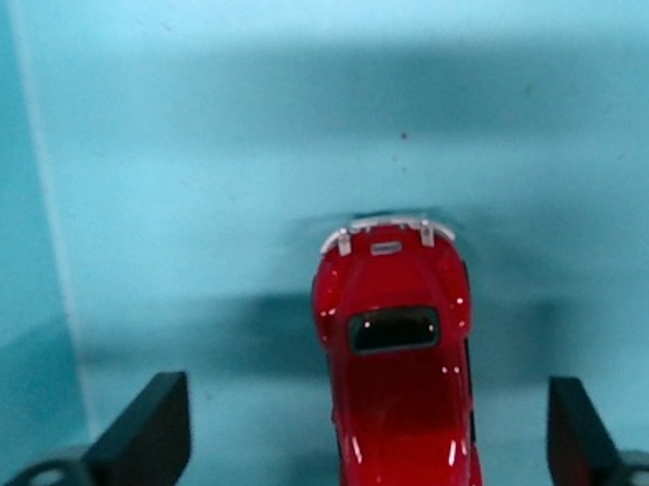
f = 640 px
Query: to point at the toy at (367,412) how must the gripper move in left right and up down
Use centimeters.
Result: Left: 0.2 centimetres, then down: 0.7 centimetres.
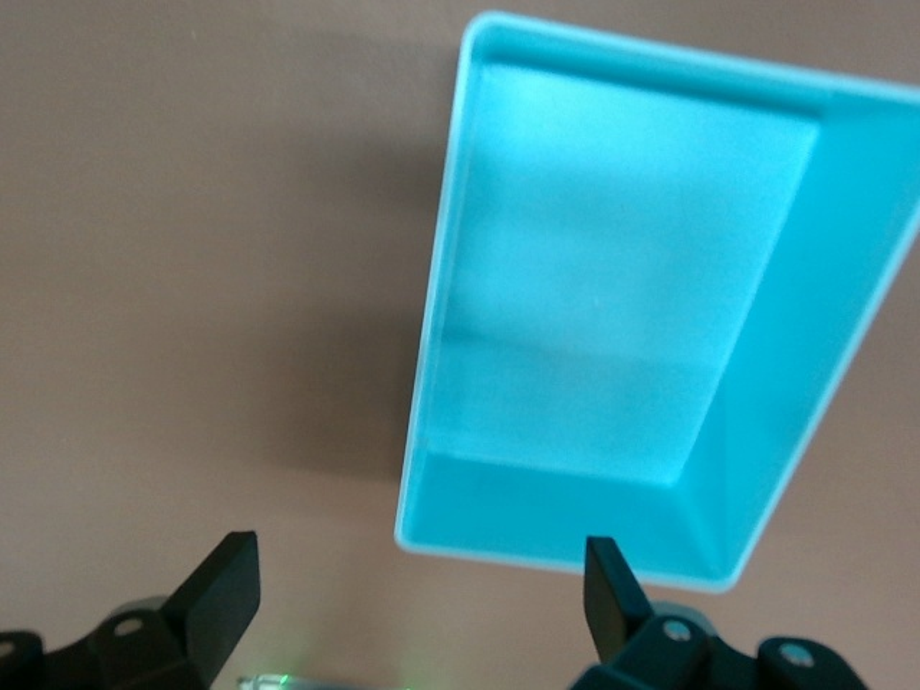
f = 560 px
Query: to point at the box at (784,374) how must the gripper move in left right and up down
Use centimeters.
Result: Right: 21.9 centimetres, then up: 2.0 centimetres.
